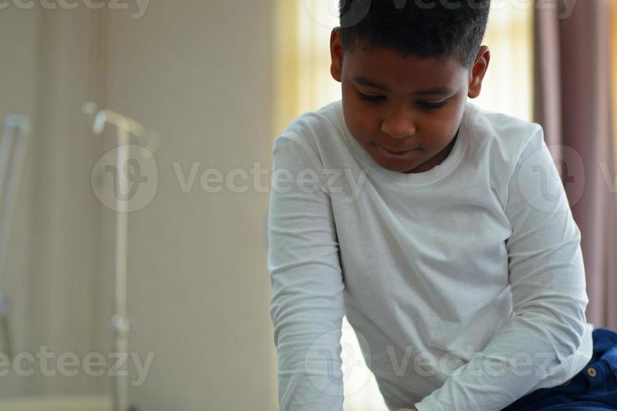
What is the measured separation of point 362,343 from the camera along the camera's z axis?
4.16ft

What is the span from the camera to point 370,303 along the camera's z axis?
1.20m

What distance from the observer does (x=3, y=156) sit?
336 centimetres

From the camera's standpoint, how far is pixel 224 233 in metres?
3.68

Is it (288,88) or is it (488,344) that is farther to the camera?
(288,88)

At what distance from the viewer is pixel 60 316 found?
383 cm

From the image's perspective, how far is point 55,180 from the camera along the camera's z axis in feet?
12.6

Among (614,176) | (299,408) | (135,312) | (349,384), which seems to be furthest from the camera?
(135,312)

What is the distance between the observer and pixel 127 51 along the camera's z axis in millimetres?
4042

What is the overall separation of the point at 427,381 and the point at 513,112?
76.8 inches

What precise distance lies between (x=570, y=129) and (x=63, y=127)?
2146mm

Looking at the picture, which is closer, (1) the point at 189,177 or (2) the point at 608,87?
(2) the point at 608,87

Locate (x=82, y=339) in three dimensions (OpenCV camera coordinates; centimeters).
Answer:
(-91, 54, 392)

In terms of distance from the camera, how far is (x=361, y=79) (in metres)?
1.09

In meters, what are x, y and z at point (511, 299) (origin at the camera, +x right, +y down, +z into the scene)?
(0.26, 0.12, 1.21)

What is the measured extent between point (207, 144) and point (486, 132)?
2.62 metres

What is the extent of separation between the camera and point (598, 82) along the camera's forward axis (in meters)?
2.59

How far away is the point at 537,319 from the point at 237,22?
2835mm

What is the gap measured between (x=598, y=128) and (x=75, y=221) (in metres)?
2.23

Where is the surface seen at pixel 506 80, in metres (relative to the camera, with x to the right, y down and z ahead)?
(0.65, -0.41, 3.06)

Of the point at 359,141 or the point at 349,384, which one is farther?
the point at 349,384

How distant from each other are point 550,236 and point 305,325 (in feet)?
1.08

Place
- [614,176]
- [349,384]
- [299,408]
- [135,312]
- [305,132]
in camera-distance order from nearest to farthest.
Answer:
[299,408], [305,132], [614,176], [349,384], [135,312]
